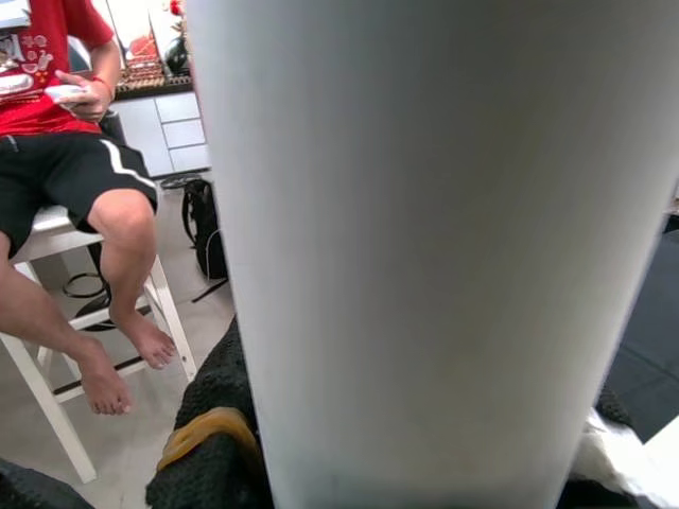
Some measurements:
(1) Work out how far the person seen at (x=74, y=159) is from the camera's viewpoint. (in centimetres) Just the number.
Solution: 91.2
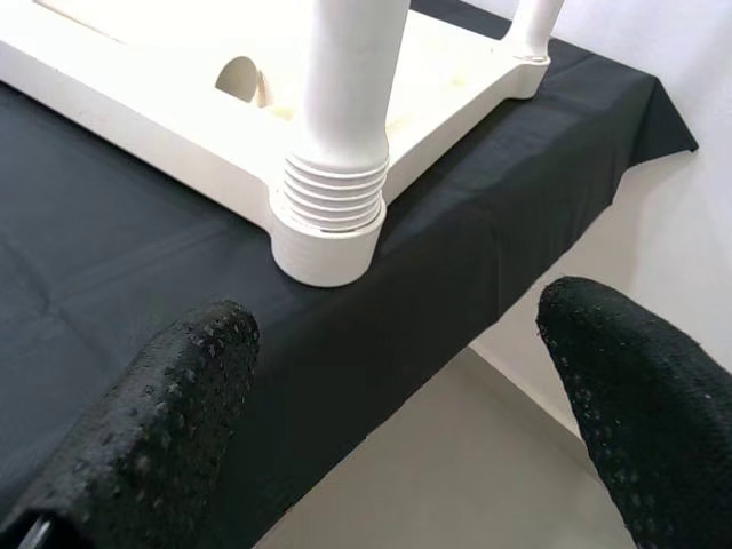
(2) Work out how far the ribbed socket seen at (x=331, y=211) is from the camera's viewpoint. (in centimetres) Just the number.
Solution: 19.9
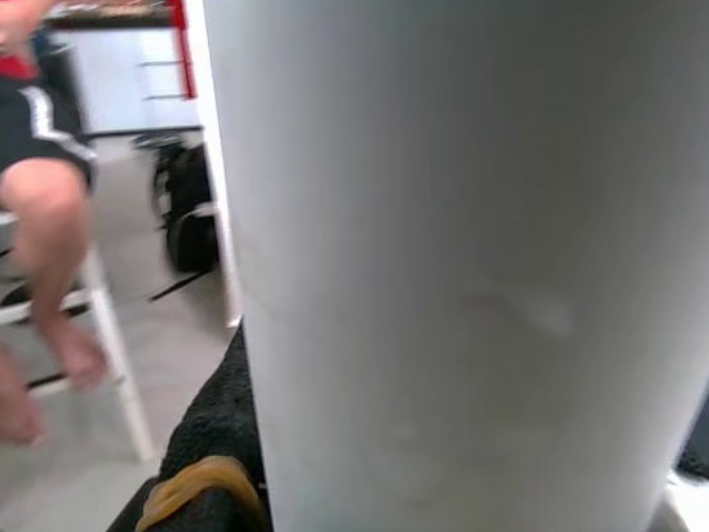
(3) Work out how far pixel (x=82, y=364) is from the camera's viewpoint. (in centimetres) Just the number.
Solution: 100.0
